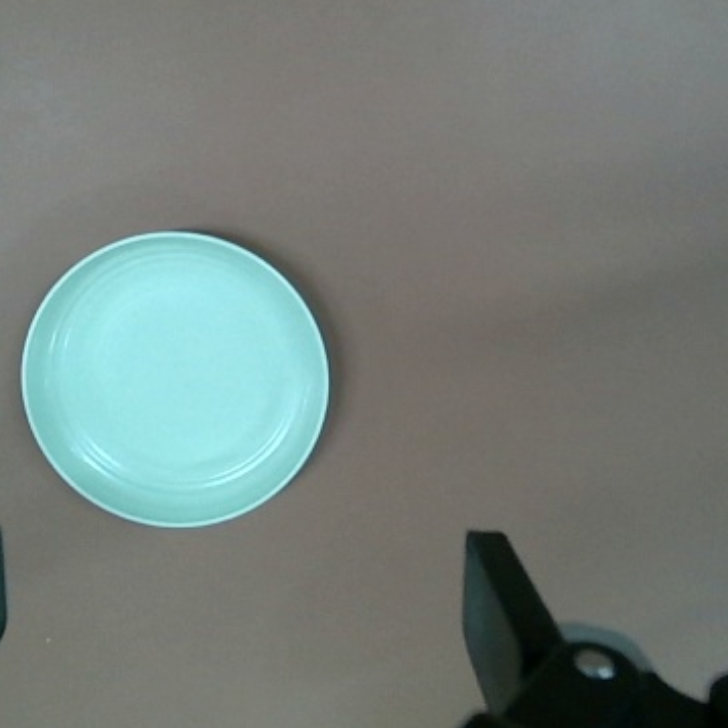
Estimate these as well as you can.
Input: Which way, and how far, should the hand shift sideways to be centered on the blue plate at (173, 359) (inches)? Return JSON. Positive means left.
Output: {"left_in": 2.6}
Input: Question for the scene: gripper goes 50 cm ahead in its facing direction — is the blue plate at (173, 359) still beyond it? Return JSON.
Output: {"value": false}
